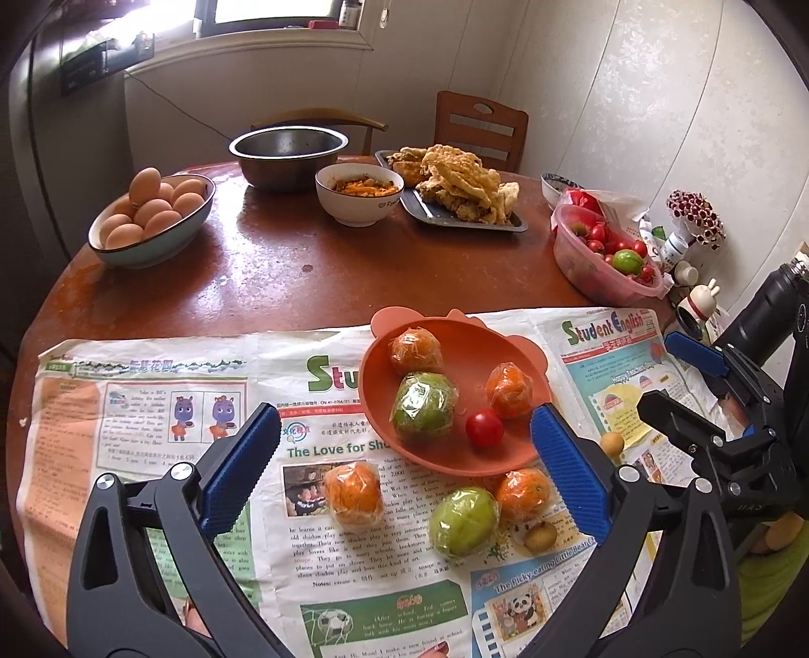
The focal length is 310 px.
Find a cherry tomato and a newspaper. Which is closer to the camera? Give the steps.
Cherry tomato: pixel (484, 429), depth ≈ 20.9 cm
Newspaper: pixel (152, 405), depth ≈ 18.1 cm
Depths: 18.1 < 20.9
Answer: newspaper
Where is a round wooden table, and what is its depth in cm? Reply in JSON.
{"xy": [304, 274], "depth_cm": 31.4}
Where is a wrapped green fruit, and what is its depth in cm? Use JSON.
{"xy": [463, 522], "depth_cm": 15.2}
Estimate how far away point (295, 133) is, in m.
0.458
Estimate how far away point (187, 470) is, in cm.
6.2
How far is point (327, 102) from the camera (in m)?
0.927
